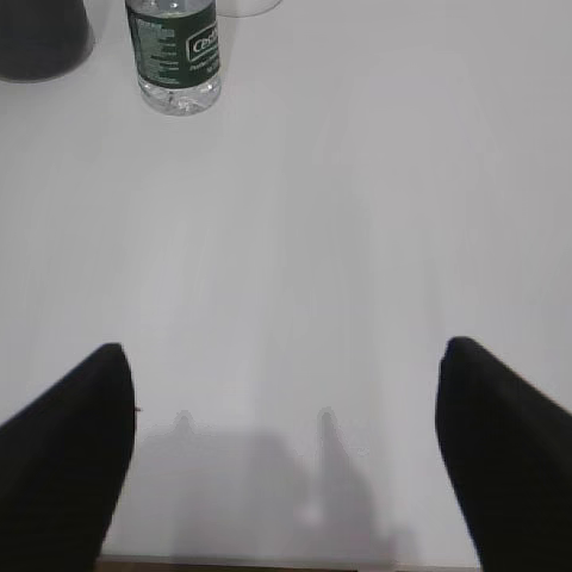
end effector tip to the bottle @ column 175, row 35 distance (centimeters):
30
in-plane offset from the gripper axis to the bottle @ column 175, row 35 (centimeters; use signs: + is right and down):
[-6, -5]
